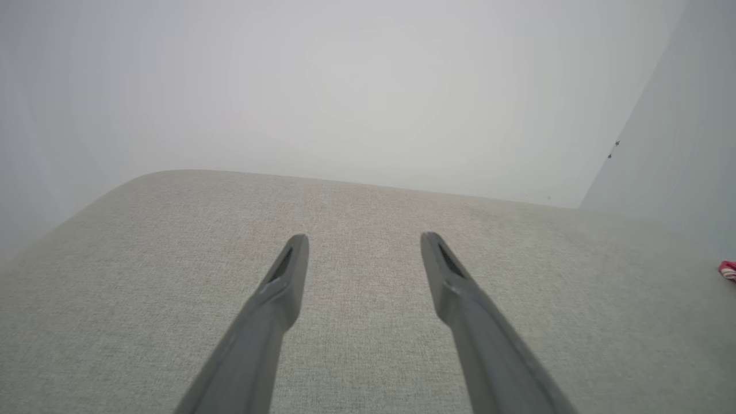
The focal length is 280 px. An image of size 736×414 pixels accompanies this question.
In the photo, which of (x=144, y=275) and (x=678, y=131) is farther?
(x=678, y=131)

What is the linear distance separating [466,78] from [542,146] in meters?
0.273

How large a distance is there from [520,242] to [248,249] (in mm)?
347

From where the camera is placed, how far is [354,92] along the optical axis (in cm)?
58.9

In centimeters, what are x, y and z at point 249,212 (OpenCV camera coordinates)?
(-15.4, 2.2, 37.2)

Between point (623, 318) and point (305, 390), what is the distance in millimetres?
328

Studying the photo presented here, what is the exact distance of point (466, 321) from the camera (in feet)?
0.230

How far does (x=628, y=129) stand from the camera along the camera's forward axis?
689mm

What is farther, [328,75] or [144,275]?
[328,75]

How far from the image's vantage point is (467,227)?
401 millimetres

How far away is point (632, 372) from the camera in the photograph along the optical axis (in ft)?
0.775

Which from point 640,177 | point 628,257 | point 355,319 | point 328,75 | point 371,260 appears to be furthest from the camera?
point 640,177

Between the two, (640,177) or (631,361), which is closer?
(631,361)

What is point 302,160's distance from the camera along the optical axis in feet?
2.121

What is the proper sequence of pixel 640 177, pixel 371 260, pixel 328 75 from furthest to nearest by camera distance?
1. pixel 640 177
2. pixel 328 75
3. pixel 371 260

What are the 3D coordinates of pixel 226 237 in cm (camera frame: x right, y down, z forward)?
(-16.0, 4.8, 32.1)

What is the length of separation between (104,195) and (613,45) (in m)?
0.989

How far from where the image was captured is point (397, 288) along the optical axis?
0.280 meters

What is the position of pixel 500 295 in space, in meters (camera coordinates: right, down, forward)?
(0.139, 0.104, 0.291)

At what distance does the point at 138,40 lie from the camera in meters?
0.506

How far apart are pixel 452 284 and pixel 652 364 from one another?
324mm

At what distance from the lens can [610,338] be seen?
0.262 meters

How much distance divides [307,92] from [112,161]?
464 millimetres
